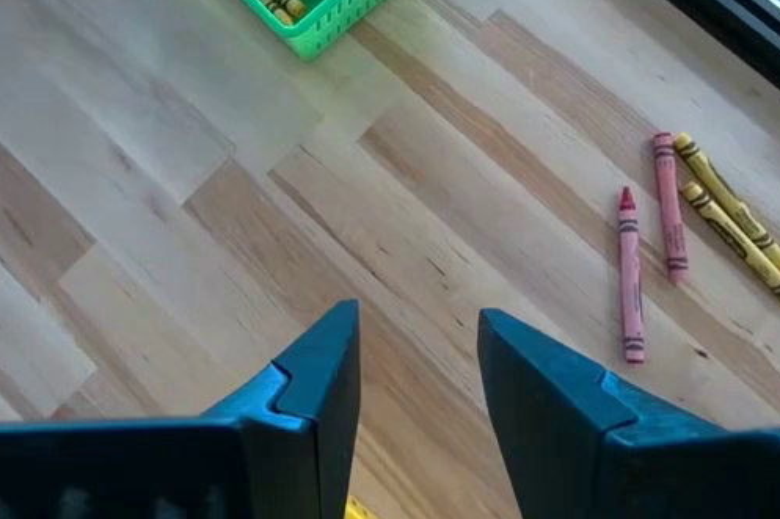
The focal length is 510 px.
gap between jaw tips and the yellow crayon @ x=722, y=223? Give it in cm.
About 22.9 cm straight-line.
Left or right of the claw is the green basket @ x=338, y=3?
The answer is left.
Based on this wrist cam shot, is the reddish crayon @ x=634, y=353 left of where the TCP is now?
No
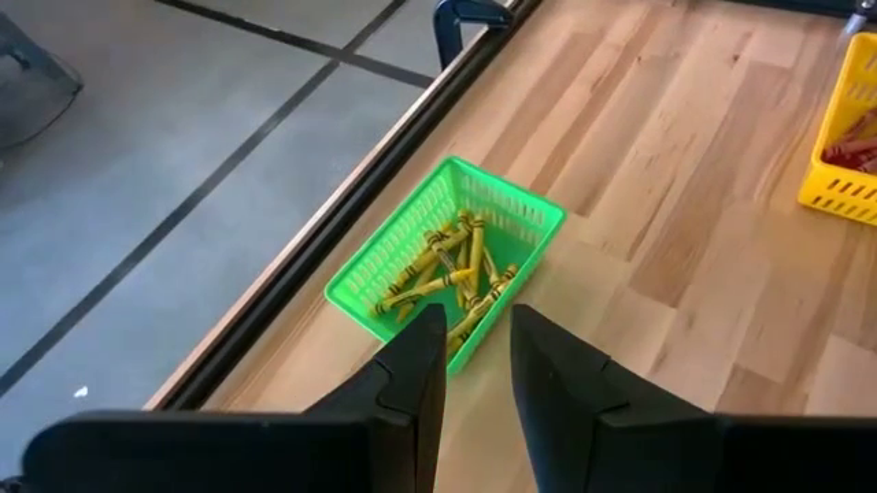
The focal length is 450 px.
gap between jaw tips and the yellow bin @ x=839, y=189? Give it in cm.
About 34.3 cm straight-line.
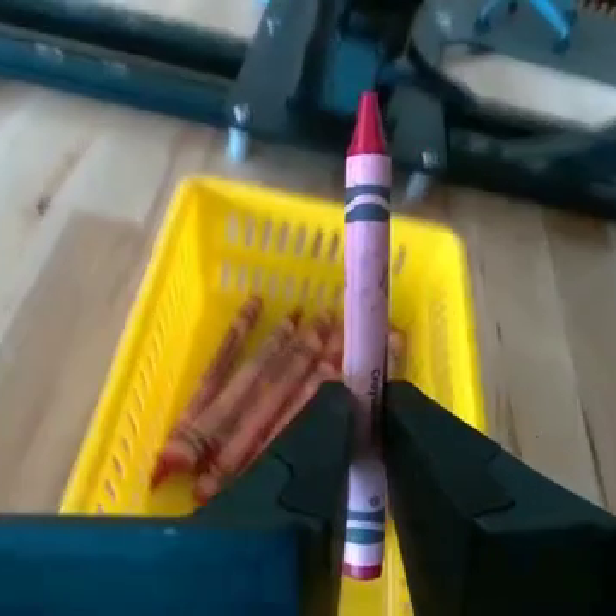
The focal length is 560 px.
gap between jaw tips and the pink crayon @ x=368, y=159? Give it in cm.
About 4.8 cm straight-line.
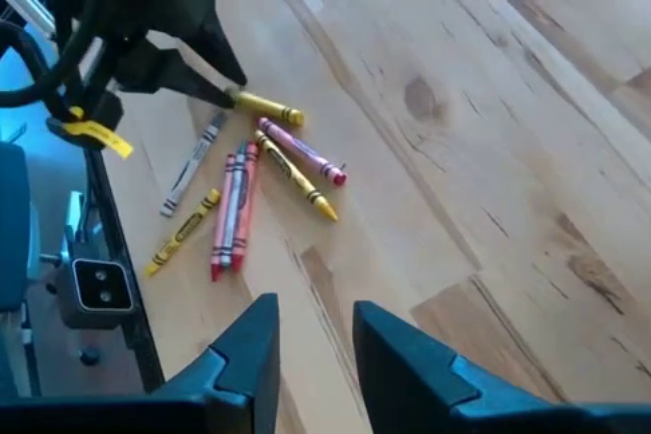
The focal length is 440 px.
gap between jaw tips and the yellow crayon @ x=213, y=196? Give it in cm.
About 22.5 cm straight-line.
